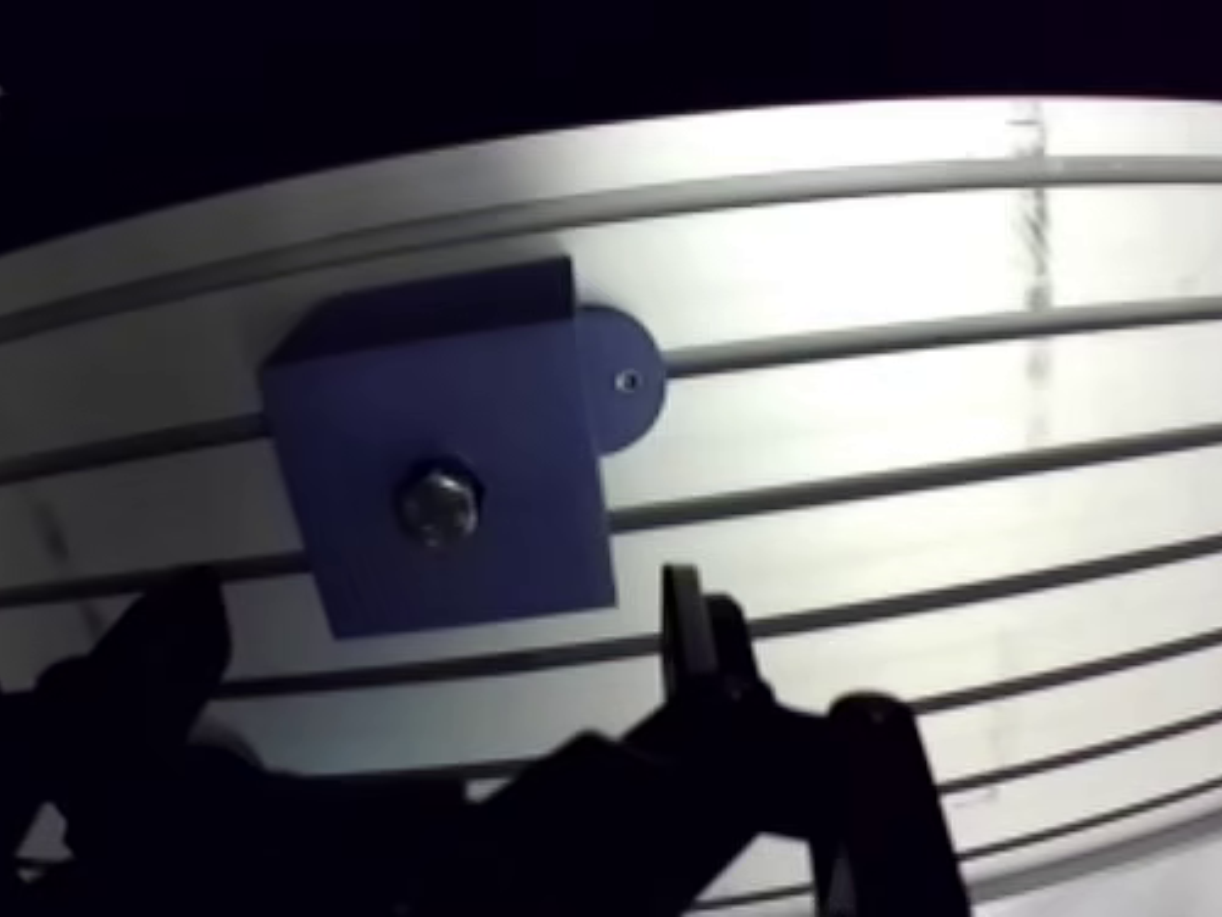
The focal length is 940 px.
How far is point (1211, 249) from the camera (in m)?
0.27
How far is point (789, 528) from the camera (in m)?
0.30
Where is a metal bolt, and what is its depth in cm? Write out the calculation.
Position in the image: (440, 496)
Edges: (439, 464), (439, 547)
Apparent size = 547 − 464 = 83 px
Physical size ≈ 1.9 cm
Distance from the camera = focal length × physical size / apparent size = 940 × 1.9 / 83 = 21.5 cm
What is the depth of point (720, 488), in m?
0.30
